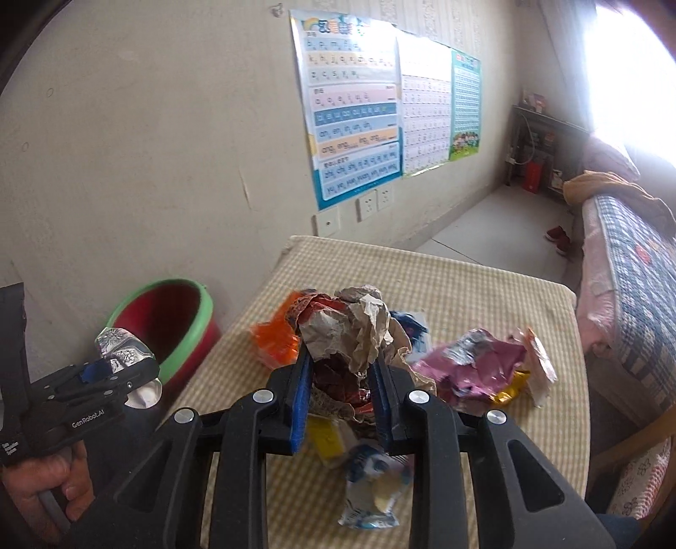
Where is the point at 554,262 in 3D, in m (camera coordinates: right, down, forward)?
(1.166, -0.118, 1.040)

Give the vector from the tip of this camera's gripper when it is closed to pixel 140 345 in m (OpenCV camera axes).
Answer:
(-0.178, 0.018, 0.048)

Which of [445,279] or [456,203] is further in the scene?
[456,203]

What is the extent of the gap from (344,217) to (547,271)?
3.497 feet

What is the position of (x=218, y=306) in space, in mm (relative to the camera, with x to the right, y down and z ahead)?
(-327, 60, 653)

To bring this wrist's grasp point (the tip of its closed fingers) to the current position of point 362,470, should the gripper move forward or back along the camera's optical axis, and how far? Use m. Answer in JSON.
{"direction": "forward", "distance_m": 0.060}

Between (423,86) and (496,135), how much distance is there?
1.032 metres

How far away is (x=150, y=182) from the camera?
0.390m

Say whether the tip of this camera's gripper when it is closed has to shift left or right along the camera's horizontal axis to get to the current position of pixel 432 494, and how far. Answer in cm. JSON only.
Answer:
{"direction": "right", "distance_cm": 1.9}

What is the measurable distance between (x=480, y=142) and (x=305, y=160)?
1.225 m

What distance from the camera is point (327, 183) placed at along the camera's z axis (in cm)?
70.4

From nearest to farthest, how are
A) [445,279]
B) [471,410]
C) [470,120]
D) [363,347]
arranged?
[363,347] < [471,410] < [445,279] < [470,120]

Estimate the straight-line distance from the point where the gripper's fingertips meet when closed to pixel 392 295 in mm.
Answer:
267

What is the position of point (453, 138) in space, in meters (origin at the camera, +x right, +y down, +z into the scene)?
(0.545, -0.693, 1.008)

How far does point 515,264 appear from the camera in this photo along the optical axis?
3.523 feet

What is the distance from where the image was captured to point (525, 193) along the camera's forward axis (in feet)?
5.449

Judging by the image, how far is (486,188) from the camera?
155.2cm

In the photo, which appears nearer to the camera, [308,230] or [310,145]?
[310,145]

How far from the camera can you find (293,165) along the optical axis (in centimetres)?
60.1

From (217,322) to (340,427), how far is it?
57.4 centimetres

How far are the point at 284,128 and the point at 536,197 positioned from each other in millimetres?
2105

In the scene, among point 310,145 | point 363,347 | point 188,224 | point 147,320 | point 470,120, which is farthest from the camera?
point 470,120

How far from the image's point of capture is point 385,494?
0.552 feet

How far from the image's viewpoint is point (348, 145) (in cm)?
67.7

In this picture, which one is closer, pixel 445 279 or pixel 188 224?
pixel 445 279

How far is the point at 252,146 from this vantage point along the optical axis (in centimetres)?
50.6

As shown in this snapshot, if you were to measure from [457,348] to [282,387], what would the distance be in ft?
0.631
